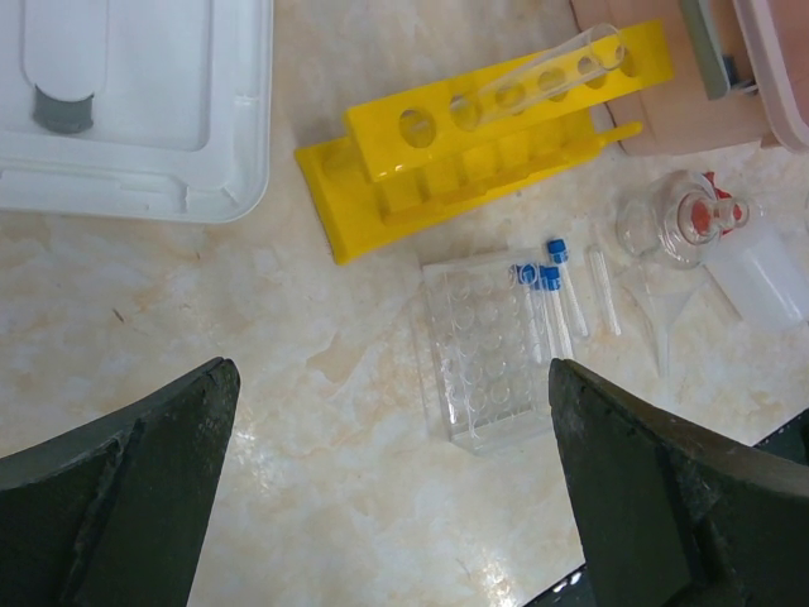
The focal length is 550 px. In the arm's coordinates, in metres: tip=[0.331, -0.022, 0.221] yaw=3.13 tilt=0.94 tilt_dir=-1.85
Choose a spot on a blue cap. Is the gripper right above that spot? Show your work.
Blue cap: at (558, 249)
Going straight down, the gripper lands at: (276, 341)
Error right in the picture ≈ 0.215 m
Error up in the picture ≈ 0.068 m
Picture right, in the arm's axes = (cos(yaw), sin(yaw)) = (cos(3.13), sin(3.13)) = (-1.000, 0.012)
Picture up, in the arm's axes = (-sin(yaw), cos(yaw)) = (-0.012, -1.000)
Move = error right × picture right + error up × picture up = 0.215 × (-1.000, 0.012) + 0.068 × (-0.012, -1.000) = (-0.216, -0.065) m
New position = tip + move = (0.331, -0.022) + (-0.216, -0.065) = (0.115, -0.087) m
Length of the move = √((-0.216)² + (-0.065)²) = 0.226 m
Lined up (within 0.02 m)? 0.226 ≥ 0.02, so no
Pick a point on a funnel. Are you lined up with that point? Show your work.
Funnel: at (663, 287)
Going straight down, the gripper lands at: (276, 341)
Error right in the picture ≈ 0.340 m
Error up in the picture ≈ 0.043 m
Picture right, in the arm's axes = (cos(yaw), sin(yaw)) = (cos(3.13), sin(3.13)) = (-1.000, 0.012)
Picture up, in the arm's axes = (-sin(yaw), cos(yaw)) = (-0.012, -1.000)
Move = error right × picture right + error up × picture up = 0.340 × (-1.000, 0.012) + 0.043 × (-0.012, -1.000) = (-0.341, -0.039) m
New position = tip + move = (0.331, -0.022) + (-0.341, -0.039) = (-0.010, -0.061) m
Length of the move = √((-0.341)² + (-0.039)²) = 0.343 m
Lined up (within 0.02 m)? 0.343 ≥ 0.02, so no
